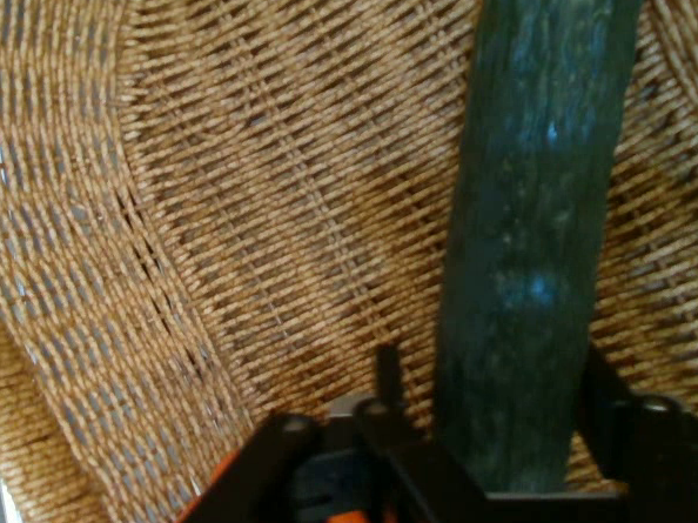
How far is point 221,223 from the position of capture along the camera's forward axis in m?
0.252

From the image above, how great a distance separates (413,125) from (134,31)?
4.11 inches

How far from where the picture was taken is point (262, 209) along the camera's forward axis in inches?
9.71

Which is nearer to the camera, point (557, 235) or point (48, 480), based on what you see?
point (557, 235)

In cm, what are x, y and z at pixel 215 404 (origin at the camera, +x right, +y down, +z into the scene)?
(-4.9, 5.2, 26.1)

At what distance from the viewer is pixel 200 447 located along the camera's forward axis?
25.7 centimetres

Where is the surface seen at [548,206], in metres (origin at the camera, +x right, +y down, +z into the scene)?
(0.048, -0.013, 0.173)

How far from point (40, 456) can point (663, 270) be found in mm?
195

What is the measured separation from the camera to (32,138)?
244 mm

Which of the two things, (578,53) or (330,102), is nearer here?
(578,53)

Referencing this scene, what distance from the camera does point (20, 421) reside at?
222 millimetres

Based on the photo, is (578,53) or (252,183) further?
(252,183)

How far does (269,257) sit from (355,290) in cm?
3.3

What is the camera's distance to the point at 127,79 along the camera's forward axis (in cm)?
25.2

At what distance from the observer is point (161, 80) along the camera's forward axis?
9.83 inches

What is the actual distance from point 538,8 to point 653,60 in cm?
4.8

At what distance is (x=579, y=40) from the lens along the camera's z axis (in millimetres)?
167

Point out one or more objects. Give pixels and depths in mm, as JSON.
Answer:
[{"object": "long dark green cucumber", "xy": [541, 210], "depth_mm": 173}]
